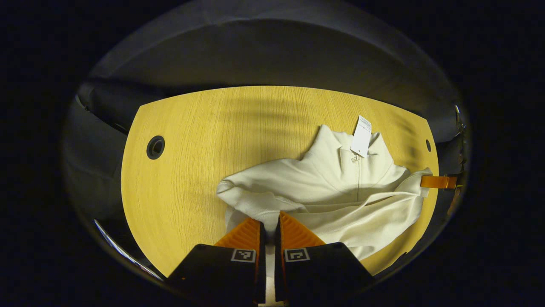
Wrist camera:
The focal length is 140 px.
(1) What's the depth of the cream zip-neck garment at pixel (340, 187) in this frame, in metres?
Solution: 0.202 m.
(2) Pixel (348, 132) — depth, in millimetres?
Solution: 264 mm.
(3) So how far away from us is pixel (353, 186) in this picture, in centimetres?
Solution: 20.4 cm.
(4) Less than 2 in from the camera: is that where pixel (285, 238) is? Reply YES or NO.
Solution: NO.
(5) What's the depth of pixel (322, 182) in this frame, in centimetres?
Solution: 20.1 cm.
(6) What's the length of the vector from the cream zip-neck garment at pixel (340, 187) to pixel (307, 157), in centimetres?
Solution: 8.4 cm.
